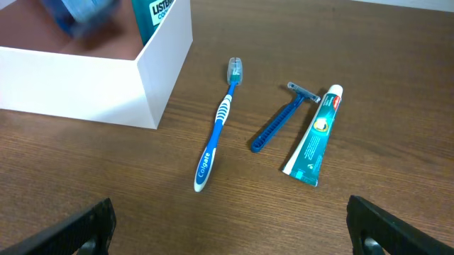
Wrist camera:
camera-to-blue-and-white toothpaste tube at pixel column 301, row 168 distance: 231 millimeters
EE-frame vertical error the toothbrush at pixel column 235, row 64: up by 19 millimeters
the toothbrush at pixel column 235, row 64 side-to-side offset from the jaws: right by 13 millimeters
jaw tip to the blue razor at pixel column 273, row 127 distance: 183 millimeters
required lateral move for the blue-and-white toothpaste tube: right
